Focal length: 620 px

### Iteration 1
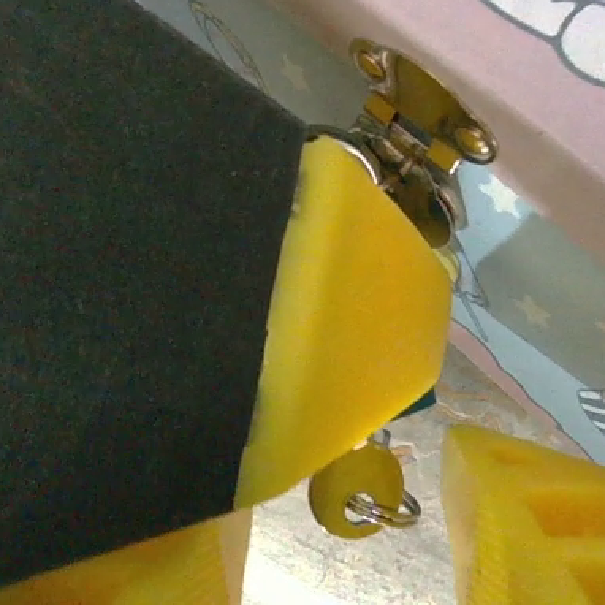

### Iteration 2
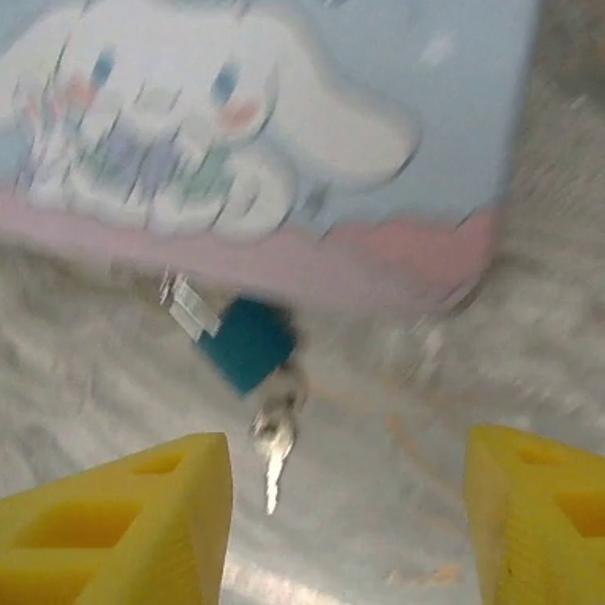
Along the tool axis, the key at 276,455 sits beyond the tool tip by 3 inches.
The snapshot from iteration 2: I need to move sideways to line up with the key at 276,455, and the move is 1 inch to the left.
